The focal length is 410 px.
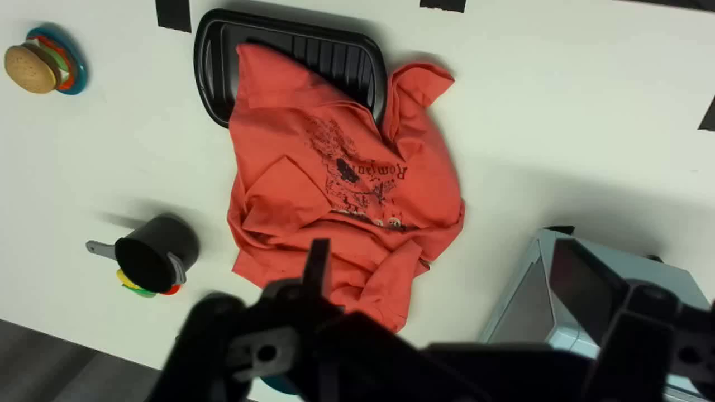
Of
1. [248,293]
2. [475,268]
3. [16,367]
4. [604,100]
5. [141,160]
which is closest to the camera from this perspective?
[604,100]

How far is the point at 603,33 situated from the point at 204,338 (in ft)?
1.627

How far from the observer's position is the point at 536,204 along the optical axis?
551 millimetres

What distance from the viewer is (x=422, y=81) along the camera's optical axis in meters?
0.487

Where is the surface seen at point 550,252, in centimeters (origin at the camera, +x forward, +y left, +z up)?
(49.4, -22.9, -6.0)

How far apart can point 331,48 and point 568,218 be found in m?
0.382

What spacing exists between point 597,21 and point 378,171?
293mm

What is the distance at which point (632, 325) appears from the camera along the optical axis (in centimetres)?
9.4

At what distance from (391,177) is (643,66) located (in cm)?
30.5

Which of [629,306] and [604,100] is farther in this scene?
[604,100]

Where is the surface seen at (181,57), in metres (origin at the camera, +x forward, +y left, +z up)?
(0.567, 0.246, 0.201)

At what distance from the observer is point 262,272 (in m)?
0.703

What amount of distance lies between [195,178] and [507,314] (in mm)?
531

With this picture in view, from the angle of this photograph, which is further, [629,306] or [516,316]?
[516,316]

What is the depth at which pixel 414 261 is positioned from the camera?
593mm

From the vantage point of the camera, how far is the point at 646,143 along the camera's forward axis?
0.481 m

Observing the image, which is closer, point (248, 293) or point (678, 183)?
point (678, 183)

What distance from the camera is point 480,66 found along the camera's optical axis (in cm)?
48.0

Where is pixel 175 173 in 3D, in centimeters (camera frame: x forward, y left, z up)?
(68.2, 30.7, 4.8)

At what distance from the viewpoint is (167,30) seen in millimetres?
551

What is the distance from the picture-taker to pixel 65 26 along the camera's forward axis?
1.915 feet

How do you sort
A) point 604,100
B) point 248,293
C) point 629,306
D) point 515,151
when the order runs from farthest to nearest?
point 248,293
point 515,151
point 604,100
point 629,306

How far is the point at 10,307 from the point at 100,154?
0.657 meters
